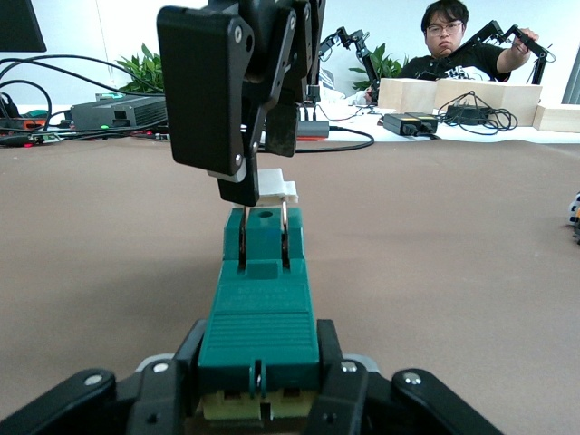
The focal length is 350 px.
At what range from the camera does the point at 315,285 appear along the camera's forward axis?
215 mm

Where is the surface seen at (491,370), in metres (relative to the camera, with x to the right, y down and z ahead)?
(0.088, 0.066, 0.155)

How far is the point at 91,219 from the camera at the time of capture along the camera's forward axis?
0.304m

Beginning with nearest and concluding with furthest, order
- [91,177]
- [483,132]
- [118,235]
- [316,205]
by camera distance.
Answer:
[118,235]
[316,205]
[91,177]
[483,132]

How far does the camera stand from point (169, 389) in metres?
0.102

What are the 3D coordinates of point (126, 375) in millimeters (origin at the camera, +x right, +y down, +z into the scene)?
(-72, 67, 152)

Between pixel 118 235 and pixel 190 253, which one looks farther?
pixel 118 235

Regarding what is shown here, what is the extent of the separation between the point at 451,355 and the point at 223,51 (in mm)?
163

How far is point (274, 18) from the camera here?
15.1 cm

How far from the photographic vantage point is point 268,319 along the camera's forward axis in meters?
0.139

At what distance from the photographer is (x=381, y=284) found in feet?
0.710

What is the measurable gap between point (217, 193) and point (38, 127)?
53.2cm

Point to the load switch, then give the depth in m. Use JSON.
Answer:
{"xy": [258, 299], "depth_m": 0.150}

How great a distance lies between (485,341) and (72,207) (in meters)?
0.348

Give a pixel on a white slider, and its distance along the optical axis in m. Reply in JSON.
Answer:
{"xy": [275, 187], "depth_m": 0.209}

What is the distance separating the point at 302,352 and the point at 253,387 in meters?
0.020

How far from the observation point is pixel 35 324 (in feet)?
0.594

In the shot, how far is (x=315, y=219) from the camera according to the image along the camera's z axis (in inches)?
12.04

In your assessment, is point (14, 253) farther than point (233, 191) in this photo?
Yes
